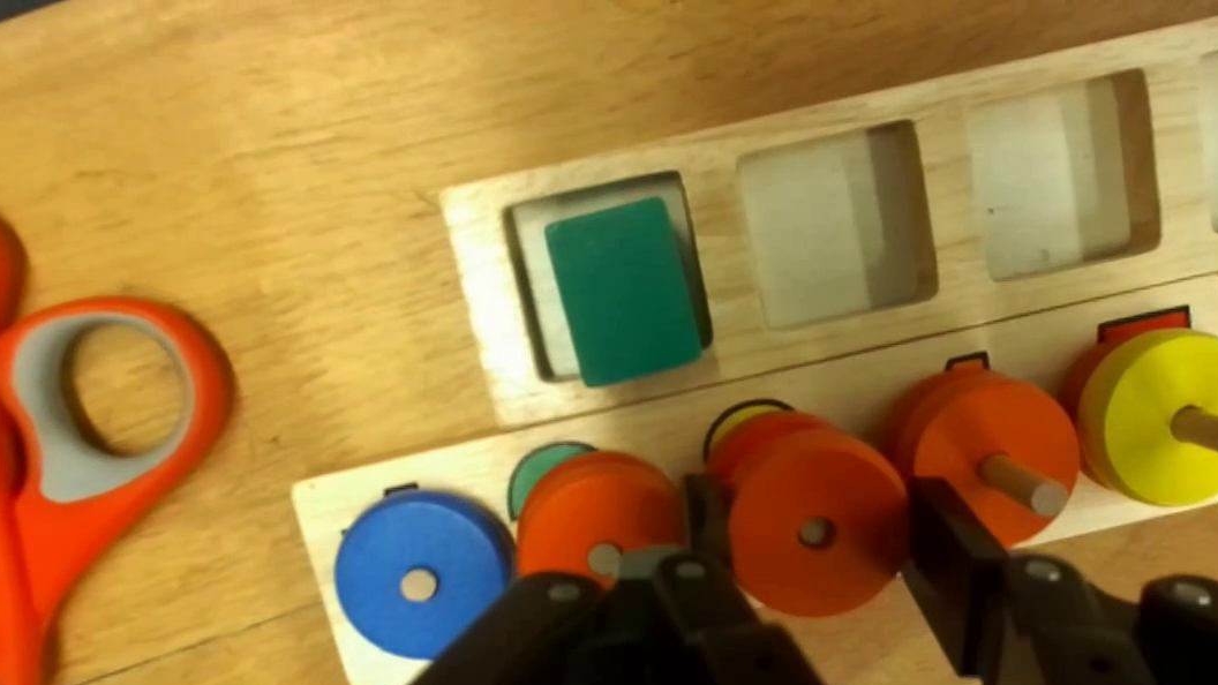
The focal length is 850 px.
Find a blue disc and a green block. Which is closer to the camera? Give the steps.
Blue disc: pixel (427, 532), depth ≈ 18.2 cm
Green block: pixel (611, 246), depth ≈ 15.9 cm
Comparison: 15.9 < 18.2
Closer: green block
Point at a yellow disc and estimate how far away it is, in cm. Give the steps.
Position in the image: (1175, 367)
Endpoints: (1136, 498), (1207, 335)
Size in pixels = sqrt((1207 - 1136)^2 + (498 - 335)^2) = 178 px
Physical size ≈ 3.6 cm
Depth = focal length * physical size / size in pixels = 850 * 3.6 / 178 = 17.2 cm
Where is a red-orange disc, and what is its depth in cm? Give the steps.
Position in the image: (822, 480)
Endpoints: (817, 429), (817, 616)
Size in pixels = 616 - 429 = 187 px
Physical size ≈ 3.6 cm
Depth = focal length * physical size / size in pixels = 850 * 3.6 / 187 = 16.4 cm
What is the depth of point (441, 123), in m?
0.189
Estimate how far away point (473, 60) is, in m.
0.187
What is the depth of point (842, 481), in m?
0.161
